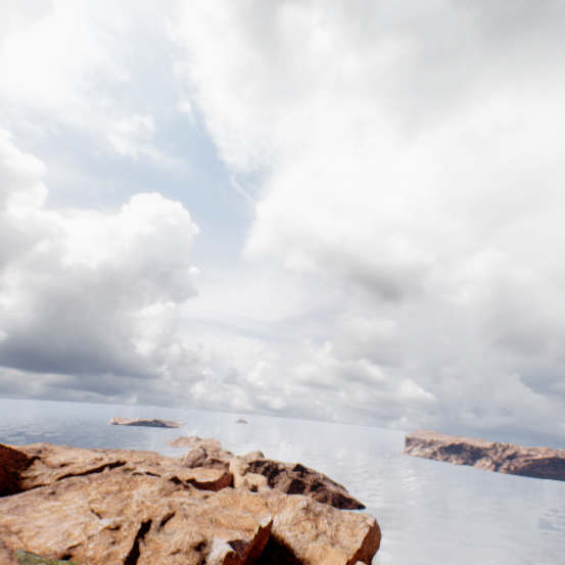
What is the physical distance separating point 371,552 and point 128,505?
43.9 meters

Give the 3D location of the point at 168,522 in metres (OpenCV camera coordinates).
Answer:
(-14.82, 31.30, 40.61)

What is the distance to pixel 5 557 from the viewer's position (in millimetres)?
27600

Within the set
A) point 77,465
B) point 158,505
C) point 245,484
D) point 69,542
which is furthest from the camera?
point 245,484

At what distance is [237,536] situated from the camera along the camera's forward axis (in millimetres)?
38441

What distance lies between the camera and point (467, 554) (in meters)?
67.8

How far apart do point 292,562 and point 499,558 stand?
49423mm

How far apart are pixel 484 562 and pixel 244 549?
59.0 m

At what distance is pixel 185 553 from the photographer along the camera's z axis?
109 ft

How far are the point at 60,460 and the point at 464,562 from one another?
87324 mm

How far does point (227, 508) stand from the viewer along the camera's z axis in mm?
48614

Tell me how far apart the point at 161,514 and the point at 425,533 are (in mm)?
68503

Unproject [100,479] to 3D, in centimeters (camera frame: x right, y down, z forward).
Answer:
(-3225, 3533, 5583)

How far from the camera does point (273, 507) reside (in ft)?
216

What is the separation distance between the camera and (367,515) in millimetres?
61674

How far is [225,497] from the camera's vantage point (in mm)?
51562

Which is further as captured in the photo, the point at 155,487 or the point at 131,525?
the point at 155,487

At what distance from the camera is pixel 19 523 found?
35.6 metres

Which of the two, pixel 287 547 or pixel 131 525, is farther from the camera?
pixel 287 547

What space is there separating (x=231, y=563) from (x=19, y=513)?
26823mm

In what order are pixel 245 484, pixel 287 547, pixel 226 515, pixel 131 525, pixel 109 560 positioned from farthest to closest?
pixel 245 484
pixel 287 547
pixel 226 515
pixel 131 525
pixel 109 560

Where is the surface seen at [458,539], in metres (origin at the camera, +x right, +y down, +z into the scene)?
(41.42, 61.44, 75.26)

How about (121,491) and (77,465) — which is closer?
(121,491)
